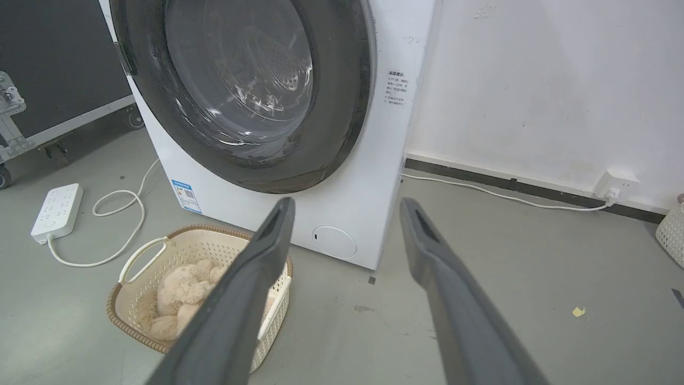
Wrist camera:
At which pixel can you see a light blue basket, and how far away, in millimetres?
I don't see any light blue basket in this image.
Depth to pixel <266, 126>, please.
About 551 mm from the camera.
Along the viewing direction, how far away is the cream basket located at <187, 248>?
Maybe 588 mm.
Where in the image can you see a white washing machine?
<374, 177>
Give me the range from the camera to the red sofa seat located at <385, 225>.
I can't spot any red sofa seat.
